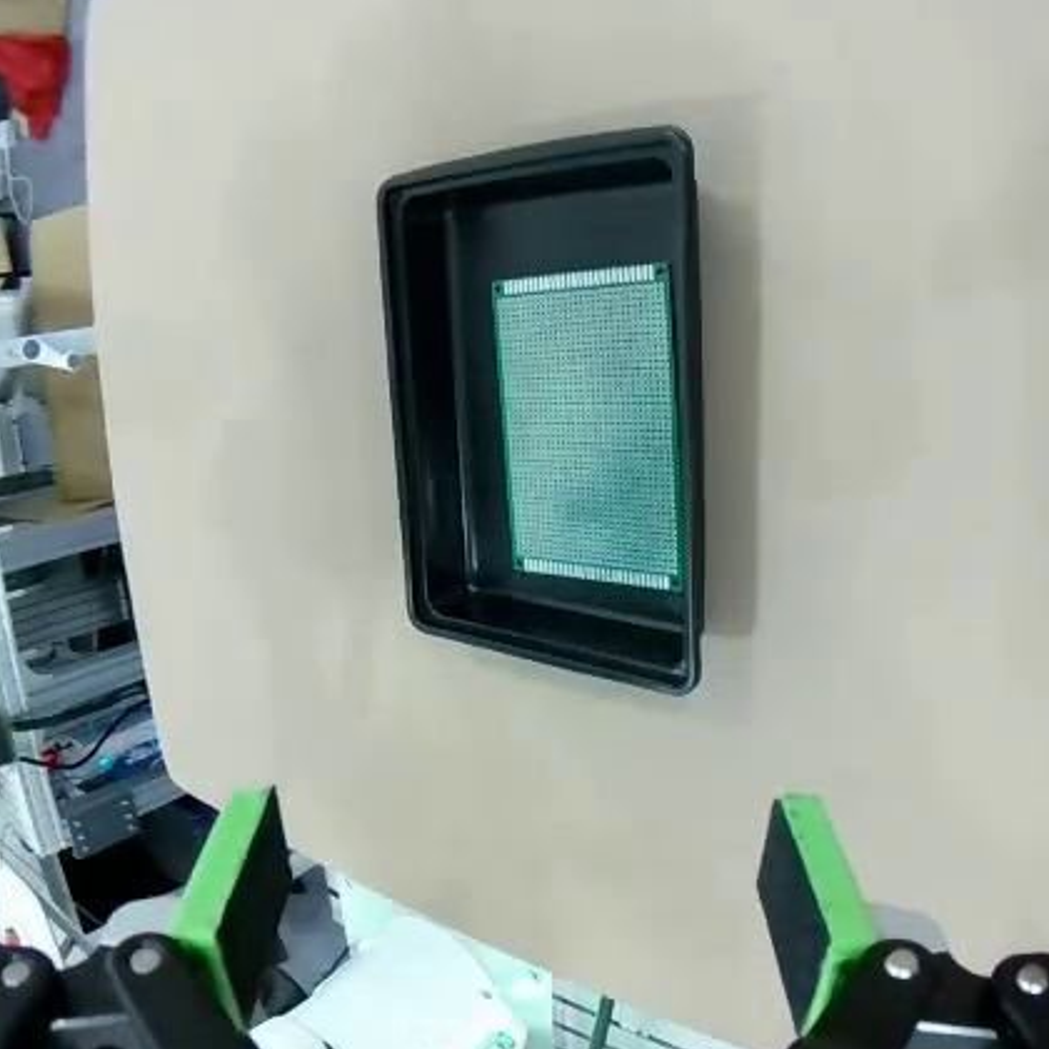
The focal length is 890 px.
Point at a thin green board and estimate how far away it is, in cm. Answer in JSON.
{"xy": [588, 333], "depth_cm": 32.5}
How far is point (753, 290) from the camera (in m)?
0.284
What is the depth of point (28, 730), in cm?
140.8
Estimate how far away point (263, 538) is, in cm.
48.6
